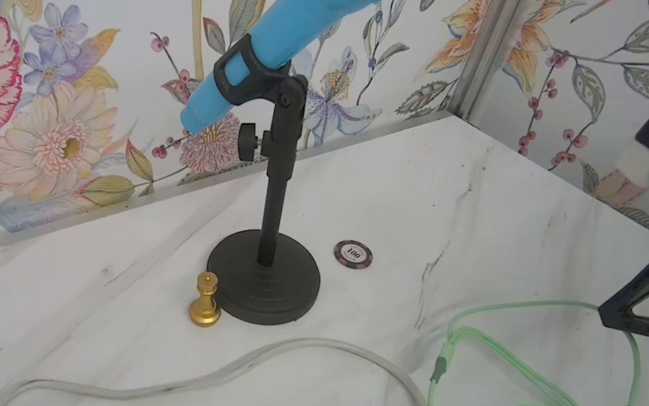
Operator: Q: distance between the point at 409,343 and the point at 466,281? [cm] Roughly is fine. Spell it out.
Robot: Eleven centimetres
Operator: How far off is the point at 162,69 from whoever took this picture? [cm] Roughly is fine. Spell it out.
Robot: Forty-eight centimetres
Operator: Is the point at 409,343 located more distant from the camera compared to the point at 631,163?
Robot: Yes
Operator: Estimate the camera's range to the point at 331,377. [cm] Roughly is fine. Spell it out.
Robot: Thirty-nine centimetres
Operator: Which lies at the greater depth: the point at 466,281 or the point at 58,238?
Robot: The point at 466,281
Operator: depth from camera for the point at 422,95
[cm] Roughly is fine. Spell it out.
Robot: Eighty-two centimetres
